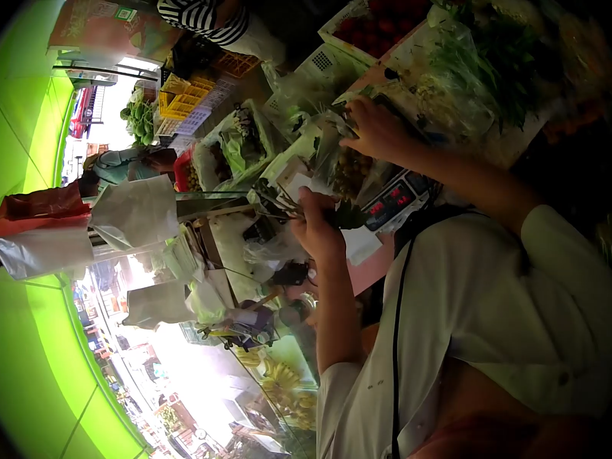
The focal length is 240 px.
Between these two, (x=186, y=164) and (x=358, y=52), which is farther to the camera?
(x=186, y=164)

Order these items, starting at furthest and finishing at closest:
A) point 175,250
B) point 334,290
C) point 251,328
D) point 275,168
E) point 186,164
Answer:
point 186,164 > point 275,168 > point 251,328 > point 175,250 > point 334,290

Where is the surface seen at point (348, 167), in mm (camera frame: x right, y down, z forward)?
(117, -172, 629)

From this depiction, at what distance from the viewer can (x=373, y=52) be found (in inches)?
30.48

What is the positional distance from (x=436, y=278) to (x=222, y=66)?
7.696ft

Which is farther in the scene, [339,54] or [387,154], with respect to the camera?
[339,54]

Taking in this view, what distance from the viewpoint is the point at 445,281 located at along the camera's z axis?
0.908ft

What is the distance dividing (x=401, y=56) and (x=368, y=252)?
742mm

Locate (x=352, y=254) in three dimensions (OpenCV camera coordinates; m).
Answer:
(0.166, 0.090, 0.826)

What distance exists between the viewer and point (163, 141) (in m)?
2.581

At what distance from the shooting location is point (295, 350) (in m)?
1.298

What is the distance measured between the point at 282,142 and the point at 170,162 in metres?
1.001

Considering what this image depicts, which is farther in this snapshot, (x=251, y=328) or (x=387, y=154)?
(x=251, y=328)

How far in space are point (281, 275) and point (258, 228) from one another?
0.729 ft

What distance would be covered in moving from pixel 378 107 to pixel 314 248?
1.023 feet

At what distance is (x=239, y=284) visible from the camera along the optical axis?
0.907 metres

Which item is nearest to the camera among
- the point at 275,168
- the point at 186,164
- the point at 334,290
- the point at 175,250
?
the point at 334,290

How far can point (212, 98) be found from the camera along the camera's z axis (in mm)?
2147

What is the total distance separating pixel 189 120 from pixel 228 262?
93.94 inches

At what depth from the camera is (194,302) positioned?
0.781m

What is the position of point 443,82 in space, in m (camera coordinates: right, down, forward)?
(0.409, -0.443, 0.513)

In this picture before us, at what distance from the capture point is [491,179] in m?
0.468

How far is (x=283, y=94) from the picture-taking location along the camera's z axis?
93.9 centimetres
